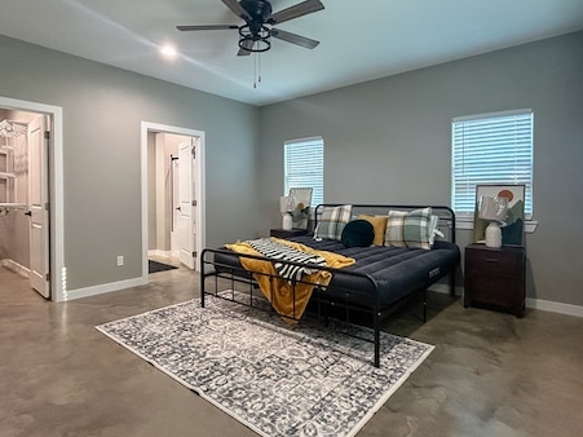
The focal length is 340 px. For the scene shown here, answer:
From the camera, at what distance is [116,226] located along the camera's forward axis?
14.5ft

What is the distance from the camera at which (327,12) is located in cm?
293

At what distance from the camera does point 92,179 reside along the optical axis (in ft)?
13.7

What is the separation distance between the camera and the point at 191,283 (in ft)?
15.5

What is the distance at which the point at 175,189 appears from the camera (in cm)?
655

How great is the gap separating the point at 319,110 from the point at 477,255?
122 inches

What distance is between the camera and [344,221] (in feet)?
15.1

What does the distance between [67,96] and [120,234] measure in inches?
69.3

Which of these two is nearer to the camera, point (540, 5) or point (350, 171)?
point (540, 5)

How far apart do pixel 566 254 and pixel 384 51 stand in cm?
284

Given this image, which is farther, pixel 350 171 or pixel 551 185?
pixel 350 171

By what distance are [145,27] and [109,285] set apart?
9.99ft

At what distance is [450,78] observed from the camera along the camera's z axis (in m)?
4.00

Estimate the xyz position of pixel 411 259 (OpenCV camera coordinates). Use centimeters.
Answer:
(115, 38, 327)

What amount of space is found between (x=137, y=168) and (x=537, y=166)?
15.6 ft

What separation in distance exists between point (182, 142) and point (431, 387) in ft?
16.3

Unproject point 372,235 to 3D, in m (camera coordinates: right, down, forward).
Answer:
(1.00, 0.20, 4.17)

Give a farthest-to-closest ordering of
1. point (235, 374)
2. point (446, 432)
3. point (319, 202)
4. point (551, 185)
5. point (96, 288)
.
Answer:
point (319, 202) > point (96, 288) > point (551, 185) > point (235, 374) > point (446, 432)

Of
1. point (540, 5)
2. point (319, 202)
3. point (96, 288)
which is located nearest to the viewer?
point (540, 5)

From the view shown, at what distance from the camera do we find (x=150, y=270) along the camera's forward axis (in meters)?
5.43

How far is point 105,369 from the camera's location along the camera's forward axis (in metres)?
2.47

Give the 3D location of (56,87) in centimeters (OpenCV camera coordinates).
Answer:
(-265, -149, 378)

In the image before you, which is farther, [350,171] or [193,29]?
[350,171]
